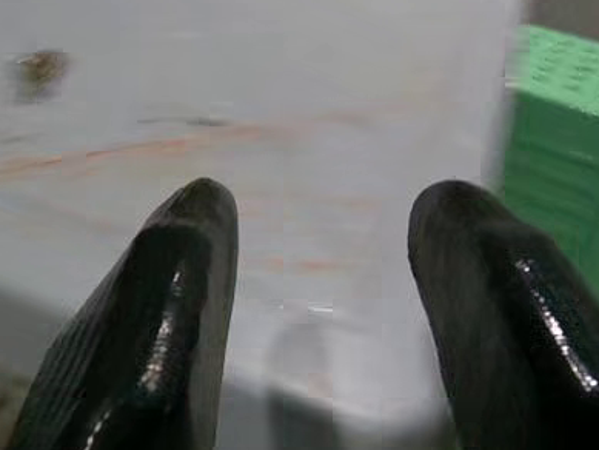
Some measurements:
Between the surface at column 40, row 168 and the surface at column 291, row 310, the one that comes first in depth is the surface at column 291, row 310.
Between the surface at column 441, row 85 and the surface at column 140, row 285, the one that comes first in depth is the surface at column 140, row 285.
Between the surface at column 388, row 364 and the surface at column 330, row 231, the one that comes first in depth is the surface at column 388, row 364.
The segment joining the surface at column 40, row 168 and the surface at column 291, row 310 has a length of 10.8 centimetres.
